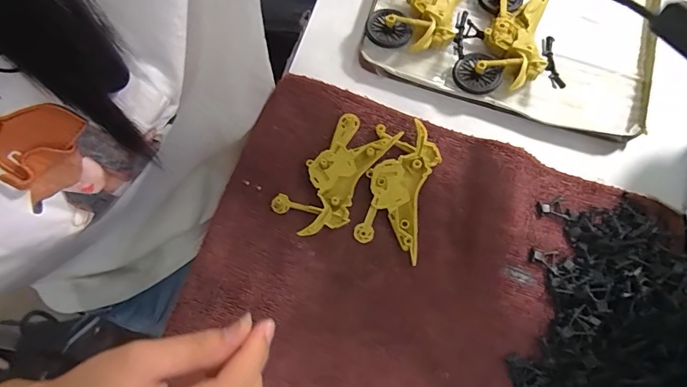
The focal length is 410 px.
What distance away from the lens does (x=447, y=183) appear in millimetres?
313

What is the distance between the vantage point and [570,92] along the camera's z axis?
333 mm

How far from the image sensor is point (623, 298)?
27.7 cm

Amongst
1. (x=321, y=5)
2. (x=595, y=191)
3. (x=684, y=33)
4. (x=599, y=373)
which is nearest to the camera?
(x=684, y=33)

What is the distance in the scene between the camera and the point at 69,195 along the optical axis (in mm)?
226

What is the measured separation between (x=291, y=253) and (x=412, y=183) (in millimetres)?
104

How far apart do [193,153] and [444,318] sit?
244 mm

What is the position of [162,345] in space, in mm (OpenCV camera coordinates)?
(-91, 76, 205)

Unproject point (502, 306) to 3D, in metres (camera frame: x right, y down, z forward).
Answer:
(0.113, 0.081, 0.291)

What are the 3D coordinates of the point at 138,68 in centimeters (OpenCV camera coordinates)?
(-10.7, -6.5, 21.2)

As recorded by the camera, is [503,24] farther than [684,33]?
Yes

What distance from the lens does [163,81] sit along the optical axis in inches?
8.79

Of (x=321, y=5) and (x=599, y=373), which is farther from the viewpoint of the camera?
(x=321, y=5)

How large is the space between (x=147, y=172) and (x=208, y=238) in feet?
0.332

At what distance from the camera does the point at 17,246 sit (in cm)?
21.4

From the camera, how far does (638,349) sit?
26.7cm

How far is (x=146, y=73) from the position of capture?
21.6 centimetres

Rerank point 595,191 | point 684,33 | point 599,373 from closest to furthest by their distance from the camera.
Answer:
point 684,33
point 599,373
point 595,191

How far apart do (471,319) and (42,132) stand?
28.1 centimetres

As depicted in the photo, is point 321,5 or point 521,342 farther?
point 321,5

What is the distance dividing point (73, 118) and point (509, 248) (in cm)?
28.8

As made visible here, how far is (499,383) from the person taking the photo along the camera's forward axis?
0.275m

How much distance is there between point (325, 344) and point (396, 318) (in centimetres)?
5.3
